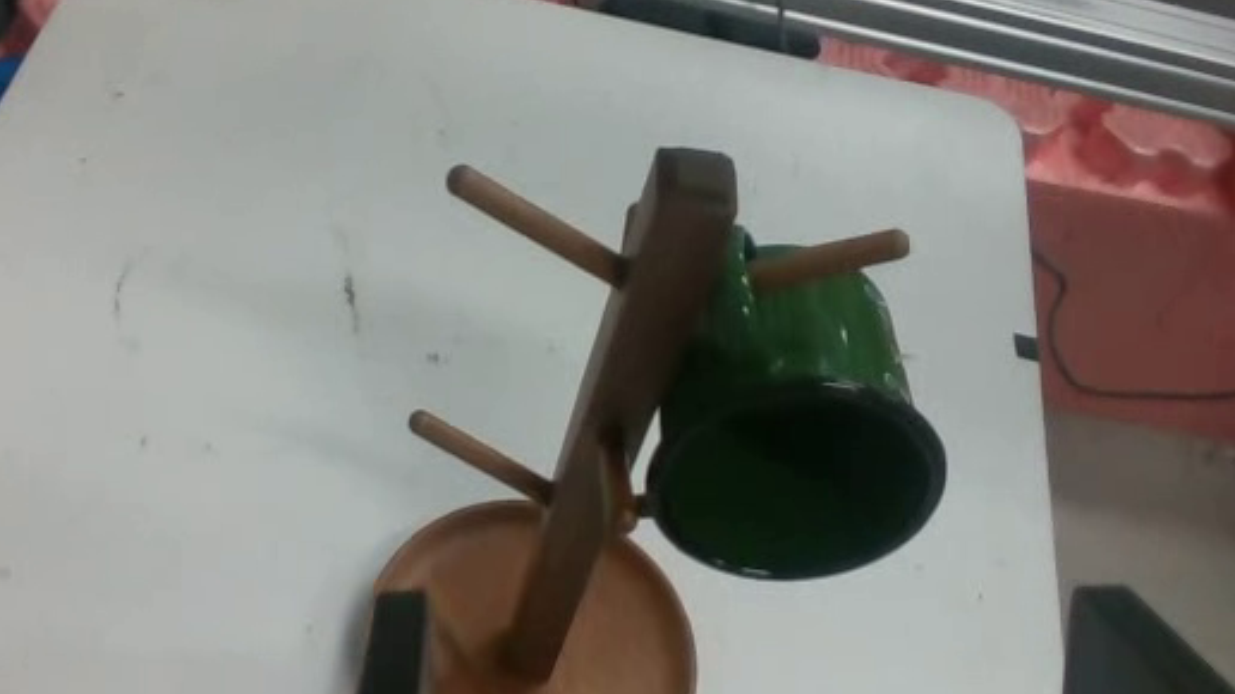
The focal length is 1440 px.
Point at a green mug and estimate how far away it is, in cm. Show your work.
Location: (800, 467)
Edges: (751, 575), (868, 282)
Apparent size = √((868 - 751)² + (575 - 282)²) = 315 px
True size ≈ 10.3 cm
Depth = focal length × true size / apparent size = 1440 × 10.3 / 315 = 47.1 cm
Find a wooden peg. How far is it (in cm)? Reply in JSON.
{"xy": [475, 187], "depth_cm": 40.2}
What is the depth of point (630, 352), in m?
0.45
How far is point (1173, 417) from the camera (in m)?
1.55
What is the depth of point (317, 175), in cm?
81.1
